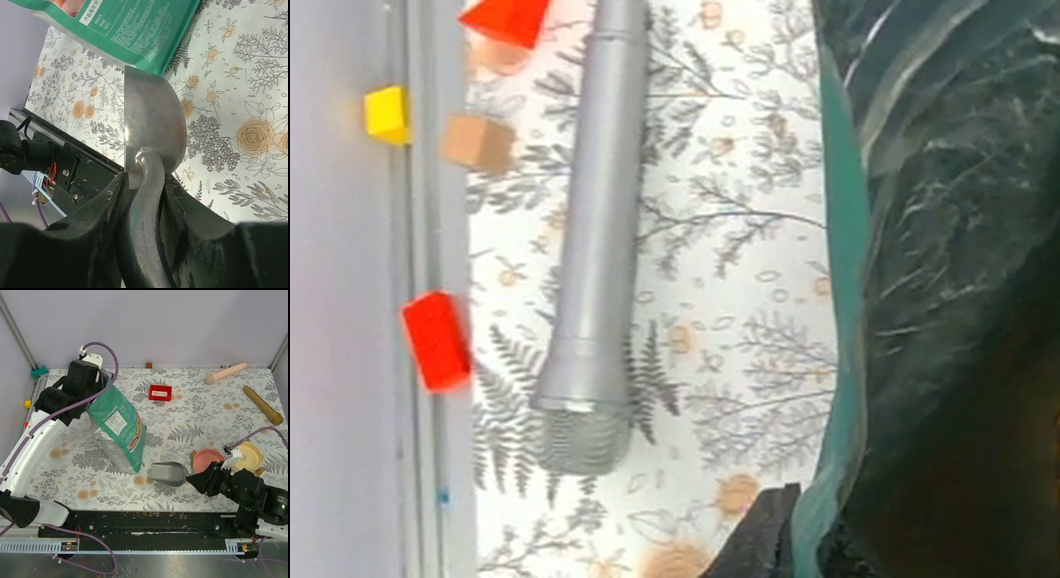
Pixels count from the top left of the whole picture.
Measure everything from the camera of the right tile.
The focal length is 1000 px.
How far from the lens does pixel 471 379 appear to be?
559 millimetres

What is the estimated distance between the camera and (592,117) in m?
0.499

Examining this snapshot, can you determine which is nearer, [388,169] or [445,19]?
[445,19]

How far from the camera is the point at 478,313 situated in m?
0.553

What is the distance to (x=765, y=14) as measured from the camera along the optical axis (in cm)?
49.6

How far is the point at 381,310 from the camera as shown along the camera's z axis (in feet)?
2.032

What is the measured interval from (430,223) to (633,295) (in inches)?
6.14

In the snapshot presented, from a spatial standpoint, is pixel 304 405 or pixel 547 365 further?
pixel 304 405

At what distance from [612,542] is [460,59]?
11.04 inches

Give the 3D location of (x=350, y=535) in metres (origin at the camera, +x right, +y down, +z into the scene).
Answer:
(-0.181, 0.140, 0.581)

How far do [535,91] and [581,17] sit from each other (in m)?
0.046

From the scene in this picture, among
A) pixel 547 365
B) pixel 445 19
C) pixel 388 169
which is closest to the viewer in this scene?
pixel 547 365

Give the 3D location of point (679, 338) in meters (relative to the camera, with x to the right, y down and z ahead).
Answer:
(0.004, 0.025, 0.495)

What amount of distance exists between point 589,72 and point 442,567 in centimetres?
27.8

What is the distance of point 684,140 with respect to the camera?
1.669ft

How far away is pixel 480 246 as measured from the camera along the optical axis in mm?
557

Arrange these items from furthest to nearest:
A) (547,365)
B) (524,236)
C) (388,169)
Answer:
(388,169) > (524,236) > (547,365)

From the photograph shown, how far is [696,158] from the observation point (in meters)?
0.504

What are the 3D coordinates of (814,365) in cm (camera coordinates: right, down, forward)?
(6.6, 3.6, 46.1)

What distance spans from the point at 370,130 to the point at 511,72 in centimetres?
12.1

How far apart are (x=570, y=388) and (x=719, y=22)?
0.196 meters

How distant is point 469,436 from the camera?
1.828 feet
